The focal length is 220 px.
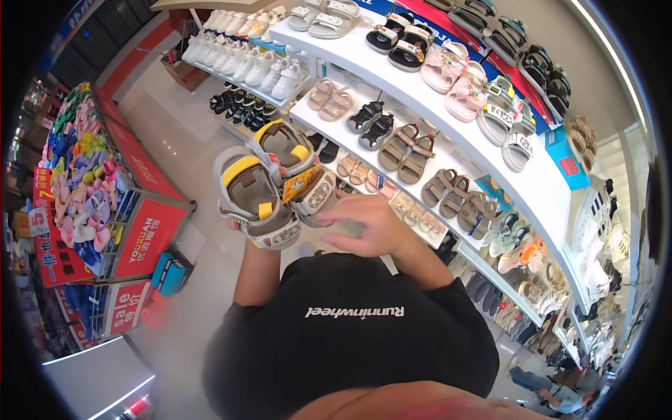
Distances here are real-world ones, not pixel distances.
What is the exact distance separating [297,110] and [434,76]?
0.58 m

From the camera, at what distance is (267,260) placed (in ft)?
1.26

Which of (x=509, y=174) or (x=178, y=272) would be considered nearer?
(x=509, y=174)

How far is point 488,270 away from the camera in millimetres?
943

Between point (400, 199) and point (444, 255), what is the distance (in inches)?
19.48

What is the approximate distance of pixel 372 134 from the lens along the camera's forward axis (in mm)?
736

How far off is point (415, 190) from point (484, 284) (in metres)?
1.10

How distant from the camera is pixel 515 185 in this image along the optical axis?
13.90 inches

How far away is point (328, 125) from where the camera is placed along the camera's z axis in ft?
2.56

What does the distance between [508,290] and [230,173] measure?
1480 mm

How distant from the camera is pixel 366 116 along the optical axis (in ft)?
2.40

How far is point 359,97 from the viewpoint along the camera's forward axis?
2.674 feet

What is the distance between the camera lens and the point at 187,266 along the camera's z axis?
4.756 feet

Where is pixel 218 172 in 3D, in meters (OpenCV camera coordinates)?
(-0.150, -0.048, 0.243)

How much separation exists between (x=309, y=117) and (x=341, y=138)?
0.526 feet

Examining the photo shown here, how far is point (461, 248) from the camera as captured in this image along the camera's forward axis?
925 mm

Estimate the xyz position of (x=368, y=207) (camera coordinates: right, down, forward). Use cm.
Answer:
(4.1, -0.3, 27.3)

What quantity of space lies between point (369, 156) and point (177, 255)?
167.3 cm

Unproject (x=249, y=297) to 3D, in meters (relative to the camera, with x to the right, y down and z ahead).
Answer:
(-0.170, 0.173, 0.375)
